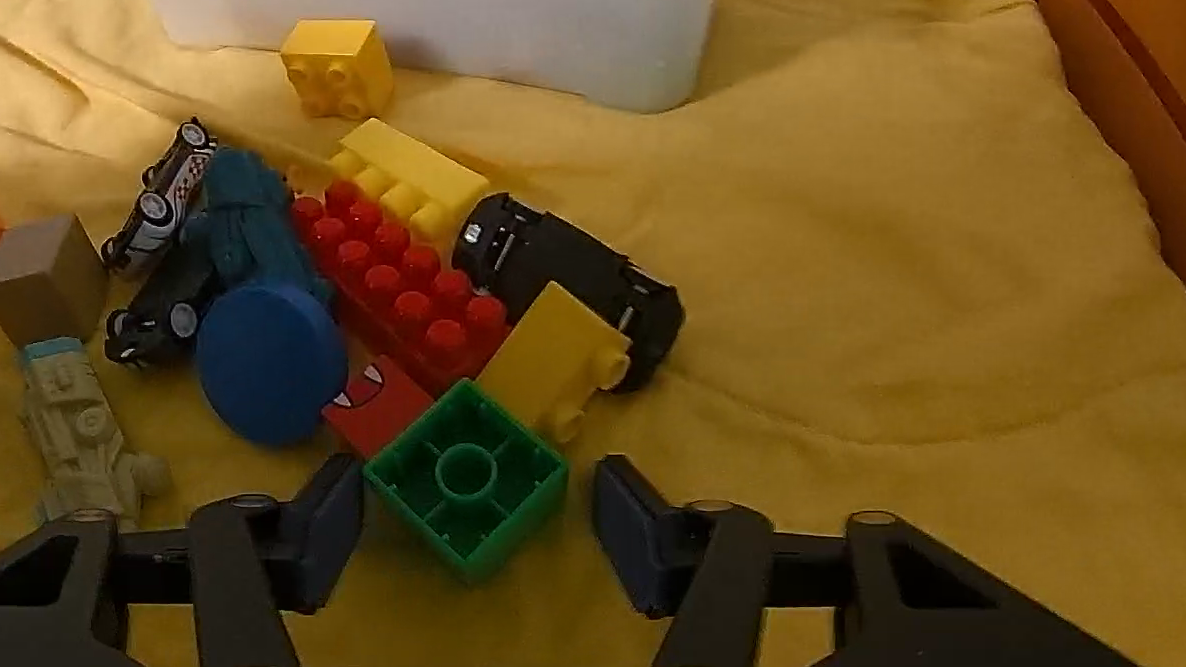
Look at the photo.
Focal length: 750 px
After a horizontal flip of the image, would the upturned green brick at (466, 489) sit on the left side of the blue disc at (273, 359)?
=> yes
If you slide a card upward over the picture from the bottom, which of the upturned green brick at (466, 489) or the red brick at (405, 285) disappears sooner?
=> the upturned green brick
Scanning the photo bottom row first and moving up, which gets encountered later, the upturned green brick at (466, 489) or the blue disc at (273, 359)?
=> the blue disc
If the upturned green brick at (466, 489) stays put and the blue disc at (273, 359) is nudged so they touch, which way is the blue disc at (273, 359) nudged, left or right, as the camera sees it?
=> right
